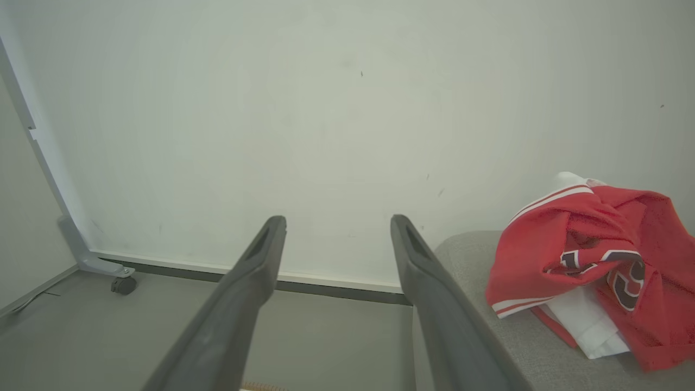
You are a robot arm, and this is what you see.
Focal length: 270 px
How far into the scene is the point at (x=552, y=287), counting from the camera, in cm? Tell me briefly. Answer: 21.6 centimetres from the camera.
camera to the point at (x=108, y=187) longer than camera to the point at (x=466, y=70)? Answer: yes
Quick sanity check: the point at (x=371, y=284) more than 29 centimetres out from the camera? Answer: yes
